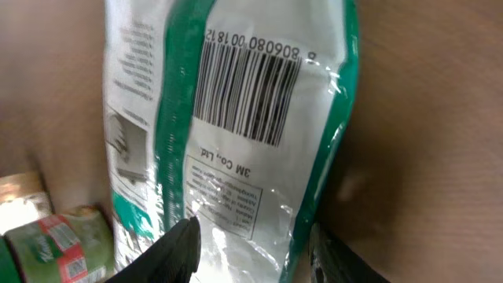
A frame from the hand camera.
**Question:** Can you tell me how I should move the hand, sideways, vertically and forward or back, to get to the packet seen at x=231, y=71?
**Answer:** left by 0.2 inches, then up by 2.2 inches, then forward by 0.7 inches

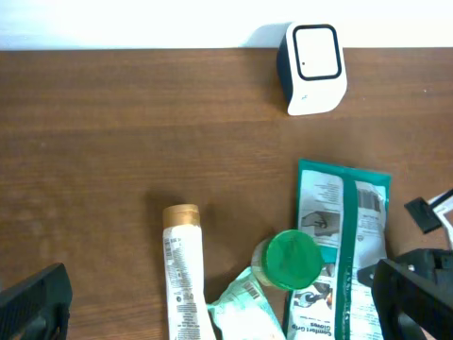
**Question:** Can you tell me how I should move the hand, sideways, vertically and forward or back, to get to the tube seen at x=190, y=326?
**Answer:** left by 1.5 inches, then down by 9.5 inches, then forward by 6.5 inches

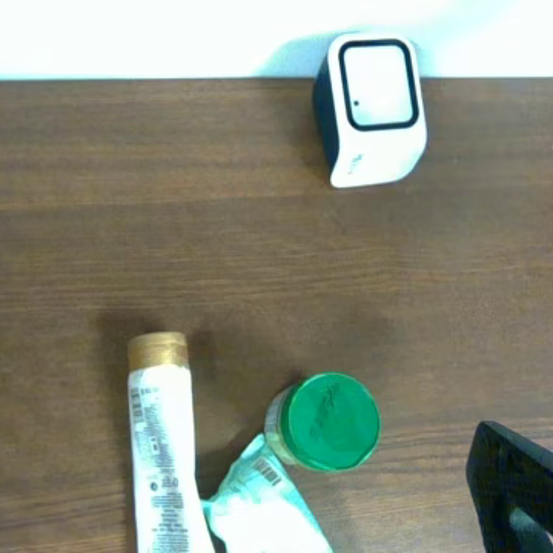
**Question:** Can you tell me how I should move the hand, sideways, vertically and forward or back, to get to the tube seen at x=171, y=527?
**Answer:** left by 1.5 inches, then down by 9.3 inches, then forward by 6.5 inches

